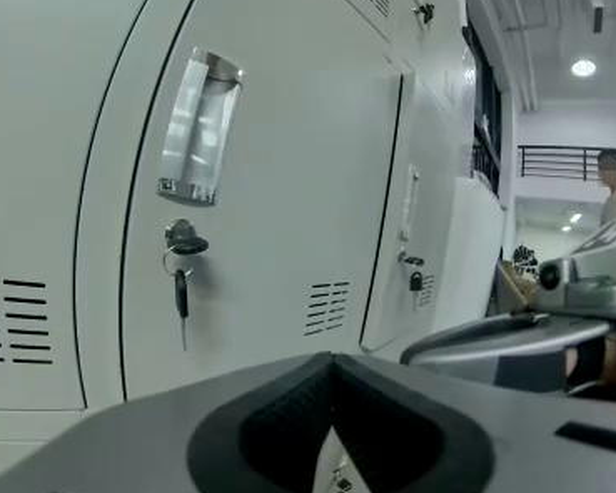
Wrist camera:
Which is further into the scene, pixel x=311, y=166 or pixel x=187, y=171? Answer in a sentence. Pixel x=311, y=166 sits farther back.
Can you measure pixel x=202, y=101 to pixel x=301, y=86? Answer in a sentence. It's about 10.1 cm.
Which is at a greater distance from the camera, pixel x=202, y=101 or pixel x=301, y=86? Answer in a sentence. Pixel x=301, y=86 sits farther back.
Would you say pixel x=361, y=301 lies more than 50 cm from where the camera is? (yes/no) no
